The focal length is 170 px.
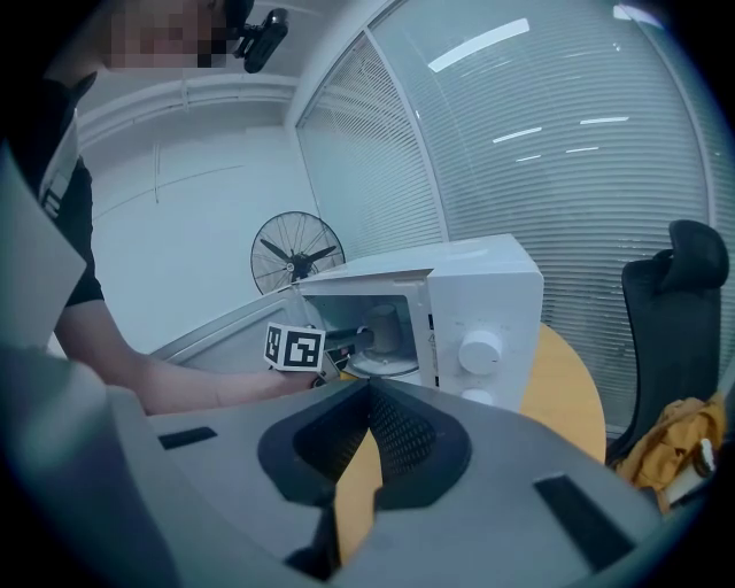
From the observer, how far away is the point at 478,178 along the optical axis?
0.534 meters

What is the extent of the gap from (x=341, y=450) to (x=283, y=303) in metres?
0.357

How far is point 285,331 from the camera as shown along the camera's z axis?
0.229 metres

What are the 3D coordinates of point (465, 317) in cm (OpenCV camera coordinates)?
(8.7, 2.2, 14.4)

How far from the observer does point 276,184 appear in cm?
132.5

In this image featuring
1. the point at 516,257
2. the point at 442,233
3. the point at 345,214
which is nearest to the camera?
the point at 516,257

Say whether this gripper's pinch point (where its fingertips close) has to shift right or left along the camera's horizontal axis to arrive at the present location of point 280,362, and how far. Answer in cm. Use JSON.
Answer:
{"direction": "left", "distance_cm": 11.8}

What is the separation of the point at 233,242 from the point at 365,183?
3.785 feet

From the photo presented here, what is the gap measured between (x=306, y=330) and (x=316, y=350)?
1.39 inches

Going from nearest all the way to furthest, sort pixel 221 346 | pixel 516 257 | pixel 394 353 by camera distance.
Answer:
pixel 516 257 → pixel 221 346 → pixel 394 353

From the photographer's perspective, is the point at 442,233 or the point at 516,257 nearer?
the point at 516,257

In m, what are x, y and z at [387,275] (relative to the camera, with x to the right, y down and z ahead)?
(0.024, -0.024, 0.222)

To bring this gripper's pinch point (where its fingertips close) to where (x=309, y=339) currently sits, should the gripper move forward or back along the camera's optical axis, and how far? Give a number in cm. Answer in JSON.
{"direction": "forward", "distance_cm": 14.0}

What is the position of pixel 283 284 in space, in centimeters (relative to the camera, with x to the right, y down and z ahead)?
(-66.2, -7.1, 125.8)

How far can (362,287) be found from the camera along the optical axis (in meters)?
0.263

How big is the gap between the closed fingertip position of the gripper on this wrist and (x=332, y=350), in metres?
0.193

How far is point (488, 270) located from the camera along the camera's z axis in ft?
0.413

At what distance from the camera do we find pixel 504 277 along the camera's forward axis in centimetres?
11.3

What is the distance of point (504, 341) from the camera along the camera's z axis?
12.6 cm

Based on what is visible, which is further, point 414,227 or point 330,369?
point 414,227

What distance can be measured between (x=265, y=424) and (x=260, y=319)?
0.342 metres

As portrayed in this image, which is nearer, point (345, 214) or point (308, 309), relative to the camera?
point (308, 309)

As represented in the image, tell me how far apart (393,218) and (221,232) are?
1.373 meters

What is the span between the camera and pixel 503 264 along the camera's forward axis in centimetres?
12.8

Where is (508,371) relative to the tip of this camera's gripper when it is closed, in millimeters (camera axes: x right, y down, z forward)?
(139, 21, 24)

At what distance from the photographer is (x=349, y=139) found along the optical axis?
34.75 inches

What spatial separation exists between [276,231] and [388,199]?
0.818m
